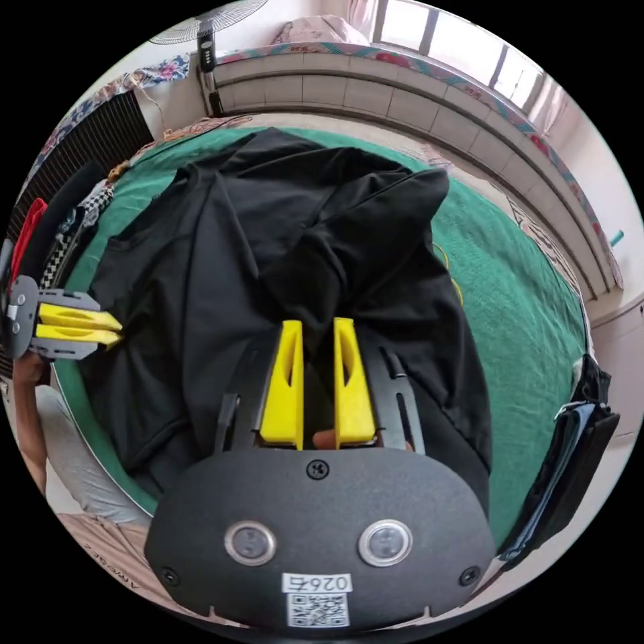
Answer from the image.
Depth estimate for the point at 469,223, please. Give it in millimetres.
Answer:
Around 266 millimetres.
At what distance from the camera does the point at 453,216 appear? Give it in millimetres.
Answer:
Around 267 millimetres.
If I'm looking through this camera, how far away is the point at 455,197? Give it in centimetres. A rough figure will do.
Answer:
About 29 centimetres.
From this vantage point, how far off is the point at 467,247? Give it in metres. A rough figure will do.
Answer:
0.25 metres.
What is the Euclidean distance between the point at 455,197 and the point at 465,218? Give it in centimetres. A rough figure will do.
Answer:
7 centimetres or so.
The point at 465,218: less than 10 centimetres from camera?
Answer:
Nope
